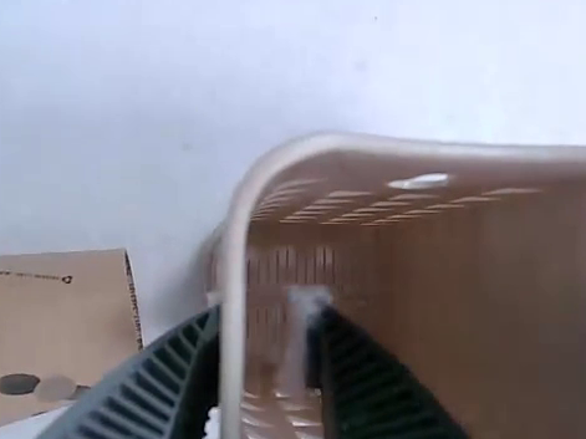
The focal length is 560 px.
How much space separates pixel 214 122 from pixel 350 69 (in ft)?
0.225

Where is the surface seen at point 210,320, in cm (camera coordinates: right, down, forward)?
(-1.8, 2.3, 12.5)

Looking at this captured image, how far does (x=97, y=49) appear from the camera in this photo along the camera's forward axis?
0.833 feet

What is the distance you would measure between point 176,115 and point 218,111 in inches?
0.77

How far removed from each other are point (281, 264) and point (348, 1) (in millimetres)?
131

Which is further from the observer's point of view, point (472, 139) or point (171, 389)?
point (472, 139)

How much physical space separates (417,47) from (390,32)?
15 millimetres

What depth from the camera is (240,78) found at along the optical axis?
0.855ft

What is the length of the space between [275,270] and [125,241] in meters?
0.071

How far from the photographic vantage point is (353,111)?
26.5 cm

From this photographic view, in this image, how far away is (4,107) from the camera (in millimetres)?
247

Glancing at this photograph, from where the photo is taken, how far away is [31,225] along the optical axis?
9.60 inches

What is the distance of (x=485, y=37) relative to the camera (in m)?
0.276

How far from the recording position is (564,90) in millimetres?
277

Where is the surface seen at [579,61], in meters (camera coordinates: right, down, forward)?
(0.137, -0.076, 0.280)

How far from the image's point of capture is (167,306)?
0.248m

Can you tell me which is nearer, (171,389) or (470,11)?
(171,389)

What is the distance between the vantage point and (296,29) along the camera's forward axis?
0.266m

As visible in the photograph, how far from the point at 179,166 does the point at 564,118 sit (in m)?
0.183

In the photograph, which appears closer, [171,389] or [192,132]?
[171,389]

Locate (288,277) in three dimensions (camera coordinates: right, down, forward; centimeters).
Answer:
(-0.2, 2.4, 23.2)
